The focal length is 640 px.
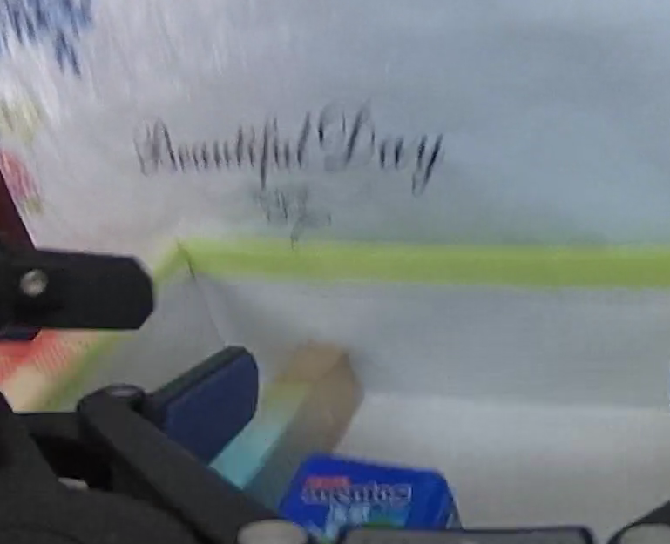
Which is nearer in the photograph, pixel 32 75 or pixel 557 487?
pixel 557 487

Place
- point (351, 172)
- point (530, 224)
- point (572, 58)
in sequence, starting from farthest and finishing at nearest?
1. point (351, 172)
2. point (530, 224)
3. point (572, 58)

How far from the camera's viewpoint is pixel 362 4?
227mm

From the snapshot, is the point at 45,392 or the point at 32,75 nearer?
the point at 45,392

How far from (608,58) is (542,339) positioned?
11.7 cm

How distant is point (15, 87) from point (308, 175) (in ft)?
0.71

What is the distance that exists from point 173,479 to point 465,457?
227 millimetres

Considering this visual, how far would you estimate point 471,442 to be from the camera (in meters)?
0.28

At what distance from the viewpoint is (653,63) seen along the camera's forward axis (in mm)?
188

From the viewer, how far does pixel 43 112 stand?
35.5 centimetres

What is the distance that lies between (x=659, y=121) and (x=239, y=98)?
176 millimetres

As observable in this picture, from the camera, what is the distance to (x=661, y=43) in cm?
18.3

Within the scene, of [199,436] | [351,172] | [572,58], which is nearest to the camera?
[199,436]

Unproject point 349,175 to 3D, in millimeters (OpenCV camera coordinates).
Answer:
(6, -41, 274)

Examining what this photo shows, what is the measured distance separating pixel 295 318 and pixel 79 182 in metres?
0.17

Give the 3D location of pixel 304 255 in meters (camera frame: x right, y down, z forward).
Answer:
(-0.014, -0.007, 0.287)

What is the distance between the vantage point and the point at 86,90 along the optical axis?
326mm

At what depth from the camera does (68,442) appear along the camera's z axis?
8.8 centimetres

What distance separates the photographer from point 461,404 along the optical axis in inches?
11.71

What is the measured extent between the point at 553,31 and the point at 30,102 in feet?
1.01

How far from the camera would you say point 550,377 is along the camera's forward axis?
26.5 cm

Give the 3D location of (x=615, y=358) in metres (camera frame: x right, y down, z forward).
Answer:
(0.113, 0.037, 0.246)

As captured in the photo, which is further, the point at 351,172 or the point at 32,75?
the point at 32,75
